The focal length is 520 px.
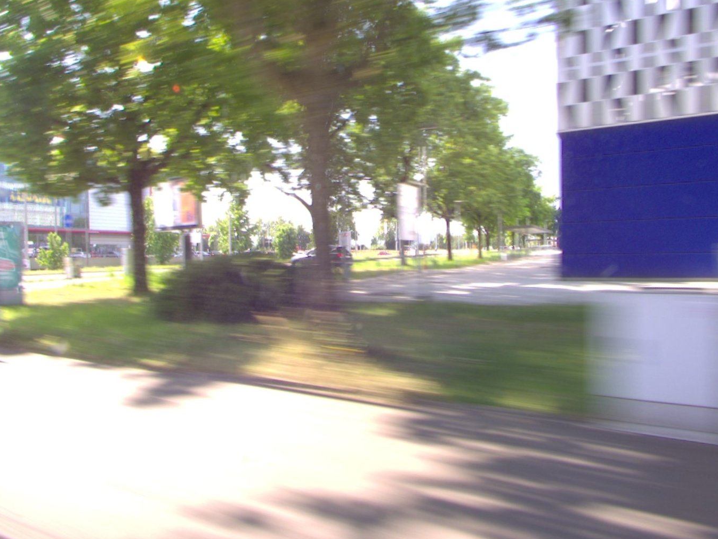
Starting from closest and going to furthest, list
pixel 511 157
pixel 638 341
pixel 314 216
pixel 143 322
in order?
pixel 638 341
pixel 314 216
pixel 143 322
pixel 511 157

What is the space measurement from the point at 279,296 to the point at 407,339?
160 inches

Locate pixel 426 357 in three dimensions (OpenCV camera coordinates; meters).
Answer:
(0.77, 0.99, 6.17)

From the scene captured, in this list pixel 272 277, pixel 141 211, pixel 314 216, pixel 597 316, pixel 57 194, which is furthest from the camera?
pixel 141 211

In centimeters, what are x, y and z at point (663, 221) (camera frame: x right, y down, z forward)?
(940, -143, 1691)

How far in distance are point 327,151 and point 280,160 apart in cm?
1636

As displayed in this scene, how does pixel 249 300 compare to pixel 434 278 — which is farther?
pixel 434 278

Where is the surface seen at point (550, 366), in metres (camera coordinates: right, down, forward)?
(2.03, 0.99, 5.72)

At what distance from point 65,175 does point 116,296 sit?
4.03 m

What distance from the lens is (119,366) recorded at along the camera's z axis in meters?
6.70

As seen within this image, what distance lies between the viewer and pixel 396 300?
1264 cm

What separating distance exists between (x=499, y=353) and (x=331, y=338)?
83.9 inches

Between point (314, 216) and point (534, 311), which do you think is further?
point (534, 311)

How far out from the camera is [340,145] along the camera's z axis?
6.36m

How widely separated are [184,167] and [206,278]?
24.4ft

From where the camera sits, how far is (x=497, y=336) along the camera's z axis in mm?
7877

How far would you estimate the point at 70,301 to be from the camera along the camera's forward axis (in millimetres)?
15415

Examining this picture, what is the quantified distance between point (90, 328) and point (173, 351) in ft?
9.46

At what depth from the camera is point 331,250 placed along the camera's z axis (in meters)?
6.11

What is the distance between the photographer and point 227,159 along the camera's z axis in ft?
63.2

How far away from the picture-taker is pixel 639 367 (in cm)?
417

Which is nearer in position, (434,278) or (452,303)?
(452,303)

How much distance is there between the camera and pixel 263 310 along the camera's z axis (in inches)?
430
